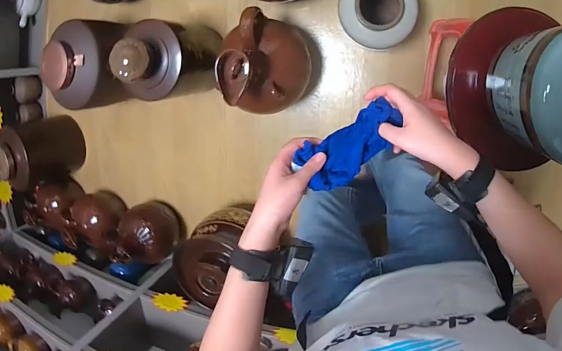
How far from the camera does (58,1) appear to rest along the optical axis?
1.38 metres

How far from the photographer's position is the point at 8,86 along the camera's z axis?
135.4 cm

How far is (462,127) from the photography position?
2.142 feet

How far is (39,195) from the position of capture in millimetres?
1571

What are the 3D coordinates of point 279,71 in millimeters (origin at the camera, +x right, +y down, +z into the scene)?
(-6, -296, 960)

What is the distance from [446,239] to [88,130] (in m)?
1.60

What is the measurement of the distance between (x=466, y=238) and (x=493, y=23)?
45.8cm

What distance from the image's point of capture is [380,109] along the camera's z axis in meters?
0.42

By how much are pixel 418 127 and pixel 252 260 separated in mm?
235

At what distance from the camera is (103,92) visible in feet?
3.37

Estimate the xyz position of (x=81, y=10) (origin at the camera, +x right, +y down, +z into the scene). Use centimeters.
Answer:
(-106.1, -79.6, 143.2)

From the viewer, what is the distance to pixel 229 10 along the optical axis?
117.9 cm

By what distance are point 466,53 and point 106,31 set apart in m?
1.09

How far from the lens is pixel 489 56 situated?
0.59 m

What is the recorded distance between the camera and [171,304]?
120.1 centimetres

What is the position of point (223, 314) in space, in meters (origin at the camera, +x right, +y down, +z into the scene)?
(-0.066, 0.163, 0.373)
